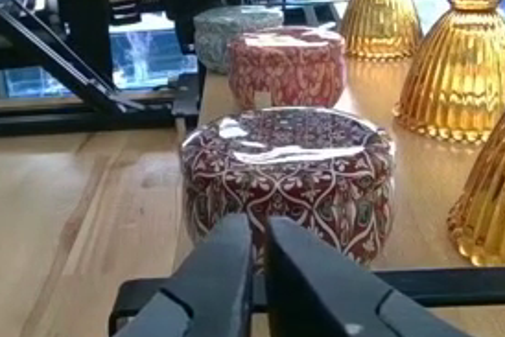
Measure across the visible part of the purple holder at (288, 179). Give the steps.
Real size ~ 5.8 cm
Opposite edges: (181, 161), (391, 191)
Size in pixels = sqrt((391 - 181)**2 + (191 - 161)**2) = 212 px
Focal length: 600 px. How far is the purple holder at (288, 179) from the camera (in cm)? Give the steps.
Depth = focal length * real size / size in pixels = 600 * 5.8 / 212 = 16.4 cm
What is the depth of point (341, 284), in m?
0.077
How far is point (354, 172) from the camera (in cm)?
15.5
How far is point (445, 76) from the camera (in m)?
0.279
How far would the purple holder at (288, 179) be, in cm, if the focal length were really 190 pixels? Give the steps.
Depth = focal length * real size / size in pixels = 190 * 5.8 / 212 = 5.2 cm
